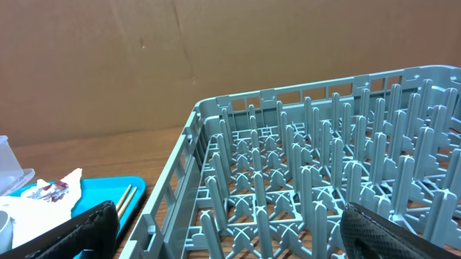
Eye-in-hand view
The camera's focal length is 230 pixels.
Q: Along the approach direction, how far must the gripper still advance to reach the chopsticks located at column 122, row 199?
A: Around 9.4 inches to go.
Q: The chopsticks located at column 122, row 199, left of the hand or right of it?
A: My answer: left.
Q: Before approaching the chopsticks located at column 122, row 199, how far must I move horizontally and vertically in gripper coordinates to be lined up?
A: Shift 7.3 inches to the left and 8.1 inches down.
